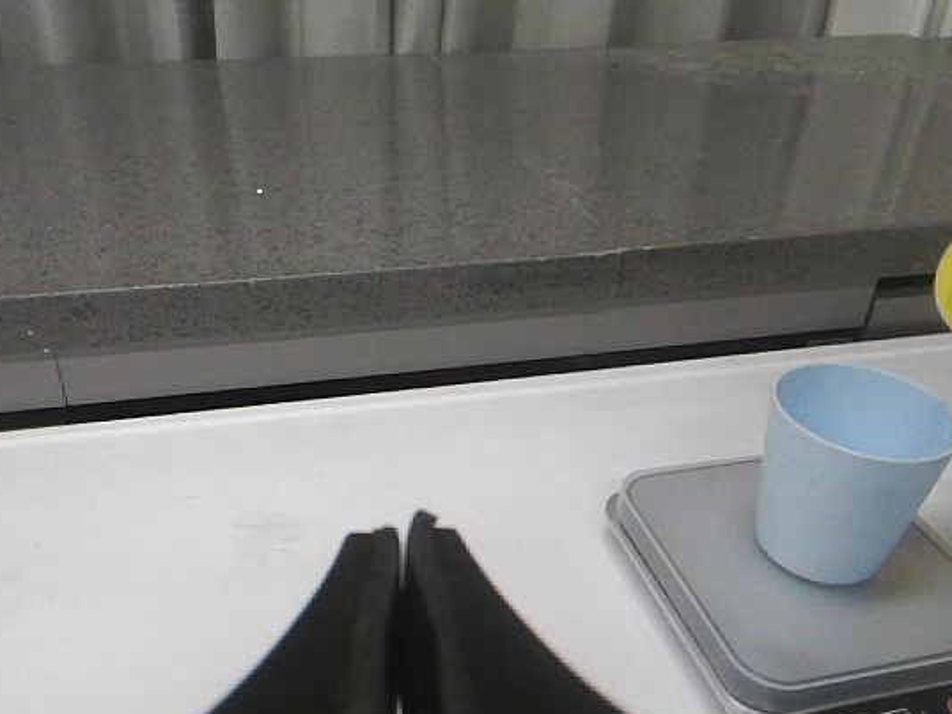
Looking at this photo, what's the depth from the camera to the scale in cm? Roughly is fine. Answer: 36
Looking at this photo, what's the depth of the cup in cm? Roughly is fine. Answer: 37
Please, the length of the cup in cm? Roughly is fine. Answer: 10
